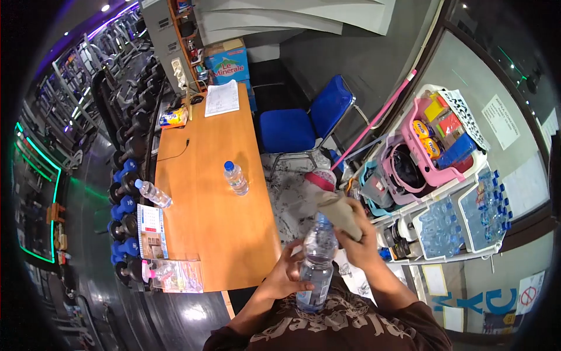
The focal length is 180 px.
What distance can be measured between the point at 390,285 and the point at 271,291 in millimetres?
247

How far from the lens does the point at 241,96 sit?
1066 millimetres

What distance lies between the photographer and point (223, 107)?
103.3 centimetres

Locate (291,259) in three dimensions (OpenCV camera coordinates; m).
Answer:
(0.007, 0.178, 0.362)

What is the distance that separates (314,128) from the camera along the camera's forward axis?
4.473 ft

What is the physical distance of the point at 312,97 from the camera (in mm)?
2147

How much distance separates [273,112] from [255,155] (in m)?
0.69

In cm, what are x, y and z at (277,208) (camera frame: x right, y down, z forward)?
(-9.8, 28.2, 161.9)

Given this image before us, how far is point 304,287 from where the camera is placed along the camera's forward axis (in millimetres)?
294

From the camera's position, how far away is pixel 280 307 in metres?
0.37

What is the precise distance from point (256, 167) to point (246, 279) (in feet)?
1.66

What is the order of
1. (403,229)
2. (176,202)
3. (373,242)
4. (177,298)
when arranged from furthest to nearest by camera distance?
(177,298) > (403,229) > (176,202) > (373,242)

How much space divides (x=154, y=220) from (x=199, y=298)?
3.581ft

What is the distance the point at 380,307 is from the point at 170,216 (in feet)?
2.96

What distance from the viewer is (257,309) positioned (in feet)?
1.05

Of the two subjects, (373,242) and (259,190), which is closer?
(373,242)

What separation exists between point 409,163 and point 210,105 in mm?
1286

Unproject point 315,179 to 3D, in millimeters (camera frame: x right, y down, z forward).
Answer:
(255, 20, 1730)

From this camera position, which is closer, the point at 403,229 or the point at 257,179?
the point at 257,179

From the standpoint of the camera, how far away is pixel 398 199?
0.87 m

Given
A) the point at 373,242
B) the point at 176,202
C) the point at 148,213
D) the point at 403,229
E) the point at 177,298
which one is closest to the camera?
the point at 373,242

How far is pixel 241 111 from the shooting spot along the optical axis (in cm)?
101.6

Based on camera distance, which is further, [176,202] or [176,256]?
[176,202]
